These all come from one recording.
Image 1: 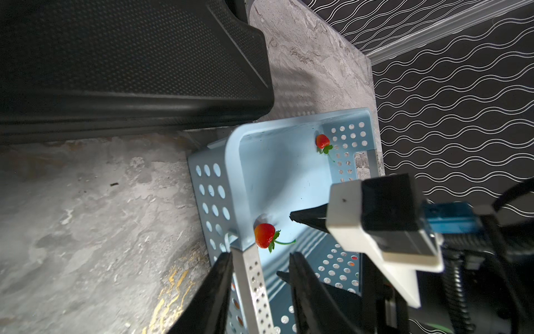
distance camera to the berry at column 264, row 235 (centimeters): 21.9
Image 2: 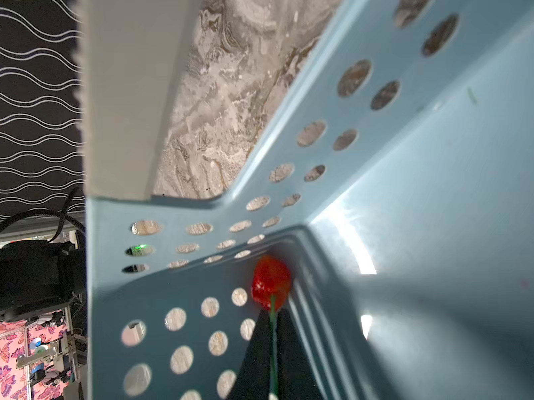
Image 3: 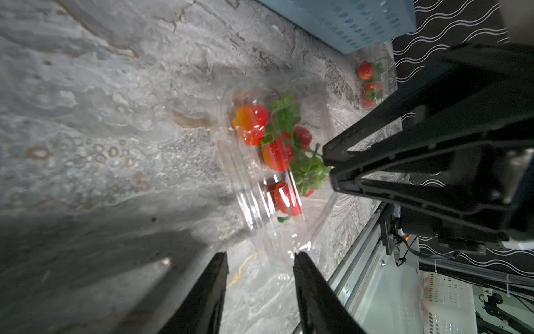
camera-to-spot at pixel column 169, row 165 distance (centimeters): 9.7
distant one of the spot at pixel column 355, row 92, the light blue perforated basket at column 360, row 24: spot at pixel column 355, row 92
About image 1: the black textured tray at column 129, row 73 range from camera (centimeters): 9.0
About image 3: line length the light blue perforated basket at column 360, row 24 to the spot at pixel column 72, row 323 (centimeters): 29.0
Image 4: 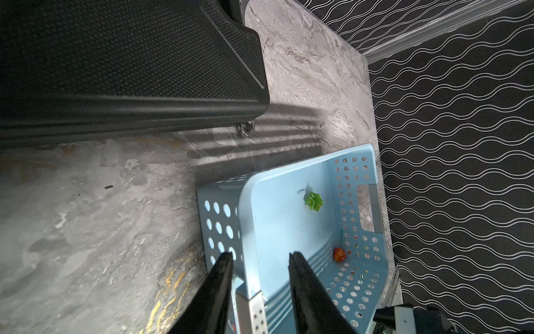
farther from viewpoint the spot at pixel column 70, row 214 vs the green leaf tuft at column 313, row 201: green leaf tuft at column 313, row 201
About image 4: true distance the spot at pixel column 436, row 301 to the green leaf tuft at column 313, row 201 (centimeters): 72.2
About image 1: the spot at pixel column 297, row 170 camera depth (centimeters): 28.4
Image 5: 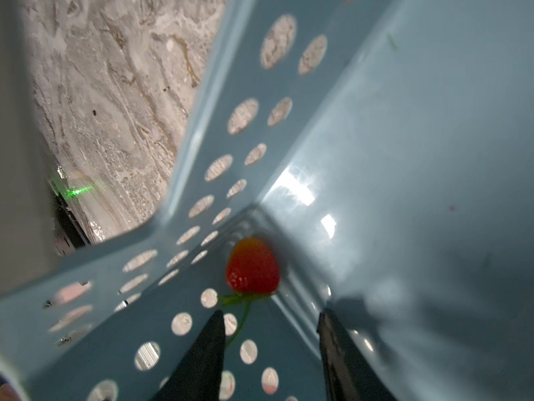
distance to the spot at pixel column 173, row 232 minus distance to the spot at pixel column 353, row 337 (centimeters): -3.2
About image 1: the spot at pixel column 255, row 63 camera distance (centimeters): 15.2
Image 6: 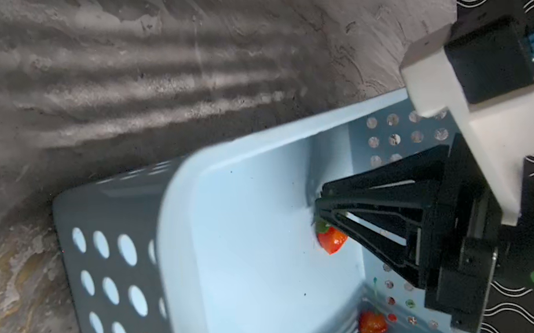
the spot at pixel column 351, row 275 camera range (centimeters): 34.9
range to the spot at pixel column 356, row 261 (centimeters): 35.7
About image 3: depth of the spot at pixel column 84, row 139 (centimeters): 7.4
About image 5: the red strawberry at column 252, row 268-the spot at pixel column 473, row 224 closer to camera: spot at pixel column 473, row 224
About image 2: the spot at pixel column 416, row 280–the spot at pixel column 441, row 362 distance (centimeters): 2.6
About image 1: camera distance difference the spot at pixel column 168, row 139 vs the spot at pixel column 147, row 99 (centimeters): 6.6
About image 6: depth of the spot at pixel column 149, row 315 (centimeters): 10.4
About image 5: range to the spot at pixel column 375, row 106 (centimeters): 6.5
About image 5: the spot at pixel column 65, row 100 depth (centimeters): 18.6
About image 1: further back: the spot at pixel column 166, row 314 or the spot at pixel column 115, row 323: spot at pixel column 166, row 314
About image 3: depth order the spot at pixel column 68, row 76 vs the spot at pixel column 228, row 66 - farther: spot at pixel column 228, row 66
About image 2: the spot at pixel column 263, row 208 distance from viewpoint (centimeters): 7.9
